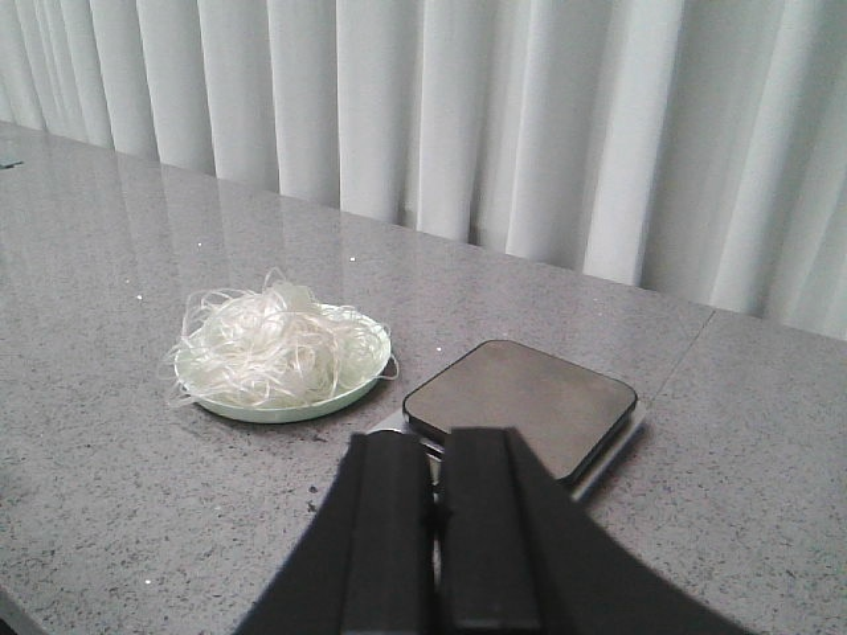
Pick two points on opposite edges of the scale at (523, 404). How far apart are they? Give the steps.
Physical span ≈ 17.2 cm
Edge pixels: (405, 399), (635, 434)
Span in pixels = sqrt((635 - 405)^2 + (434 - 399)^2) = 233 px
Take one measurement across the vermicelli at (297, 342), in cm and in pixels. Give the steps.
Physical span ≈ 19.0 cm
Edge pixels: (171, 366), (384, 326)
Span in pixels = sqrt((384 - 171)^2 + (366 - 326)^2) = 217 px
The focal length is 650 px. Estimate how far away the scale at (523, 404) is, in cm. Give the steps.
Distance = focal length * physical span / span in pixels = 650 * 17.2 / 233 = 48.0 cm
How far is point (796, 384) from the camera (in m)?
0.590
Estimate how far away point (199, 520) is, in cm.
41.9
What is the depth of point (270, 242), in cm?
87.0
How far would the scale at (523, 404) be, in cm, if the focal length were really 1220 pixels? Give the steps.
Distance = focal length * physical span / span in pixels = 1220 * 17.2 / 233 = 90.1 cm
